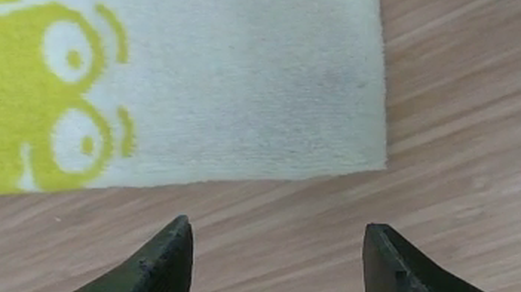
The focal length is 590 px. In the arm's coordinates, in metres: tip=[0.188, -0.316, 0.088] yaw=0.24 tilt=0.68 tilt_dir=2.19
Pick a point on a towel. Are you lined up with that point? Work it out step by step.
Towel: at (131, 5)
Going straight down, the gripper lands at: (341, 167)
Gap right in the picture ≈ -0.080 m
Gap up in the picture ≈ 0.059 m
Picture right, in the arm's axes = (cos(yaw), sin(yaw)) = (cos(0.24), sin(0.24)) = (0.971, 0.238)
Picture up, in the arm's axes = (-sin(yaw), cos(yaw)) = (-0.238, 0.971)
Move = gap right · picture right + gap up · picture up = -0.080 · (0.971, 0.238) + 0.059 · (-0.238, 0.971) = (-0.092, 0.038) m
Target = tip + move = (0.188, -0.316) + (-0.092, 0.038) = (0.096, -0.278) m
Length of the move = √((-0.092)² + 0.038²) = 0.100 m
Lined up (within 0.02 m)? 0.100 ≥ 0.02, so no
